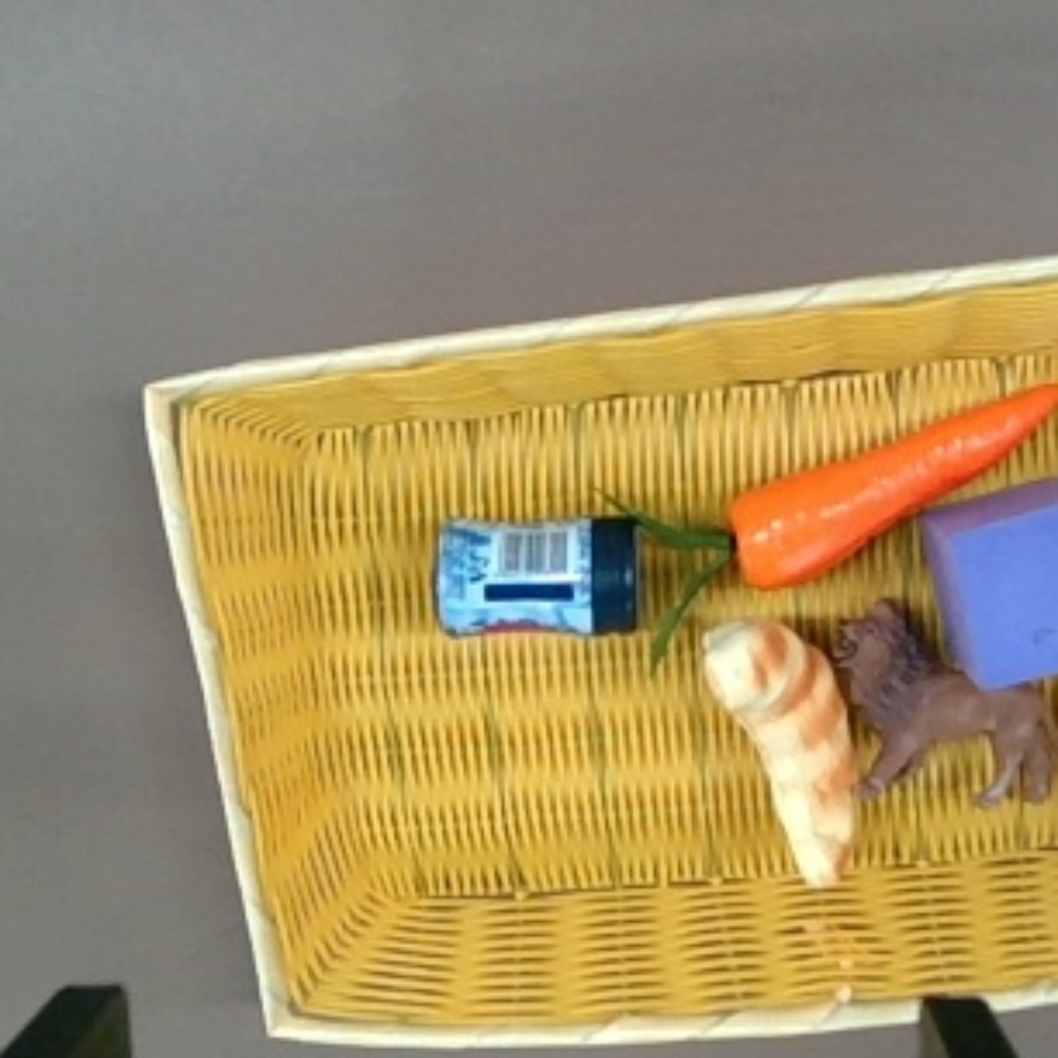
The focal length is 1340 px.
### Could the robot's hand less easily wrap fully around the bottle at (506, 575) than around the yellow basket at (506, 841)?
No.

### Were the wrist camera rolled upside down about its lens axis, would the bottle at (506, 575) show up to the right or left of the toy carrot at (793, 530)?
Right.

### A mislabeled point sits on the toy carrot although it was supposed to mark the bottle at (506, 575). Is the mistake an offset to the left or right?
Right.

